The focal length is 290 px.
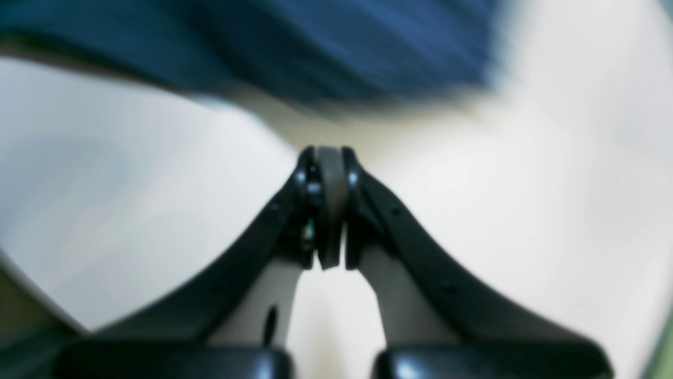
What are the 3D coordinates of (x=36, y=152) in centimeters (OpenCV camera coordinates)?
(-18.2, -2.3, 17.2)

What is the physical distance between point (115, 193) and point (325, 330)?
16.3cm

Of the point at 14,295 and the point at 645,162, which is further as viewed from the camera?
the point at 645,162

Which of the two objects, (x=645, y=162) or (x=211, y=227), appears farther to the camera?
(x=645, y=162)

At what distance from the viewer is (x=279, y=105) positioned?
0.208 metres

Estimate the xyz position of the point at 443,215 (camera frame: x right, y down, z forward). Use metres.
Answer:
(0.085, 0.020, 0.231)

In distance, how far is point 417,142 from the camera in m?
0.232

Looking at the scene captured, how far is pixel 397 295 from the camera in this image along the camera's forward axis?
7.1cm

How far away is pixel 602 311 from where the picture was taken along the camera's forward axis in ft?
0.836

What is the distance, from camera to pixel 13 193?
168 mm

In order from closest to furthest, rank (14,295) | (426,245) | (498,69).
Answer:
(426,245) → (14,295) → (498,69)

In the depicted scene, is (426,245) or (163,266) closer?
(426,245)

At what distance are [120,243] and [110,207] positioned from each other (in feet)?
0.076

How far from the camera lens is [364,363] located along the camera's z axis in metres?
0.204

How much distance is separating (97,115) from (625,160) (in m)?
0.448

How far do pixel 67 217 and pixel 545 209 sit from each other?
35.7cm

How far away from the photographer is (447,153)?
9.33 inches

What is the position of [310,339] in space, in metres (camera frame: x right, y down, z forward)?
(-0.018, 0.103, 0.198)

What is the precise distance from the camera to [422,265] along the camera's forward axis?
64mm

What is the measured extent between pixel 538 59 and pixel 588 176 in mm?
120

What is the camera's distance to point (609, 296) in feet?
0.847

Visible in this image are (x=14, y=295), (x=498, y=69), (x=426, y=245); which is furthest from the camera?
(x=498, y=69)

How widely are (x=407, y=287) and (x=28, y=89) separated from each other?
0.246 metres
